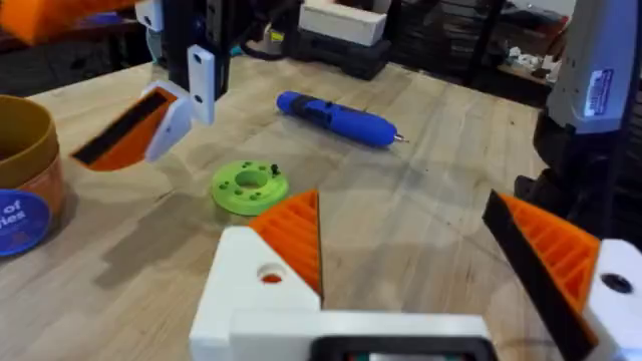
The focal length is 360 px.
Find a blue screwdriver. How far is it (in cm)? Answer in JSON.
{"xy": [336, 114], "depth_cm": 57.5}
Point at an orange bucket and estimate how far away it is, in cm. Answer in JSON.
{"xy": [20, 169], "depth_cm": 28.1}
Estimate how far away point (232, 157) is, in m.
0.492
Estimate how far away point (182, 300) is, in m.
0.309
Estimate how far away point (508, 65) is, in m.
1.666
